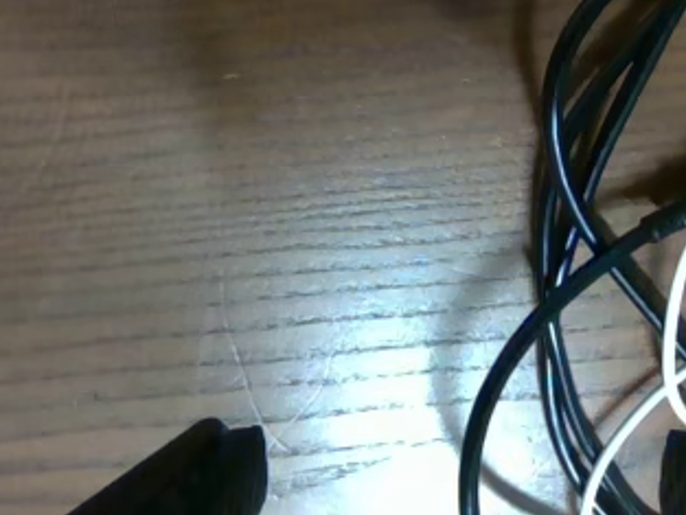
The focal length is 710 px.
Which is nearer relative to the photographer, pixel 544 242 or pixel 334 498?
pixel 544 242

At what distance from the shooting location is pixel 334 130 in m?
0.158

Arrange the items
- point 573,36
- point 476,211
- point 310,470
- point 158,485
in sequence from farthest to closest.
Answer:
point 310,470 → point 476,211 → point 573,36 → point 158,485

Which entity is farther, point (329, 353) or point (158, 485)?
point (329, 353)

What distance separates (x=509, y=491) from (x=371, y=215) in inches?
3.37

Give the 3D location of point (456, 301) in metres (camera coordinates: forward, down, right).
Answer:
(0.171, 0.011, 0.028)

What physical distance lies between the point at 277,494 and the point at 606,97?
127 mm

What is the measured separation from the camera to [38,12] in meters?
0.151

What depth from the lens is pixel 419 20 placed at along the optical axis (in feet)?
0.491

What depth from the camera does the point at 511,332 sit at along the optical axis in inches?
6.86

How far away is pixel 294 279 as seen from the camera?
0.556 feet

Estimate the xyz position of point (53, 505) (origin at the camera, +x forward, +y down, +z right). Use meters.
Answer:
(0.189, 0.059, -0.068)

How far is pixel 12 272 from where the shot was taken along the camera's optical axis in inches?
6.66

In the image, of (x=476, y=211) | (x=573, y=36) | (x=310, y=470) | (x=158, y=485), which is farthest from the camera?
(x=310, y=470)

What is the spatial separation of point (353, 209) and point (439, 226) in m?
0.020

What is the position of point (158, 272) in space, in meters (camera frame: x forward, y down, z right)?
(0.169, 0.003, -0.040)

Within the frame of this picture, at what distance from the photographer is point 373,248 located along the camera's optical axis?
0.167 metres

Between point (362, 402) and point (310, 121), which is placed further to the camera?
point (362, 402)

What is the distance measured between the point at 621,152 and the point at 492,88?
0.035m

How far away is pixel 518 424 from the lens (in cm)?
18.3

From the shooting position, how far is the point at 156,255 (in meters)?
0.168

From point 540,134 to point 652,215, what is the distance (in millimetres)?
32

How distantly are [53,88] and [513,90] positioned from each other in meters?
0.097
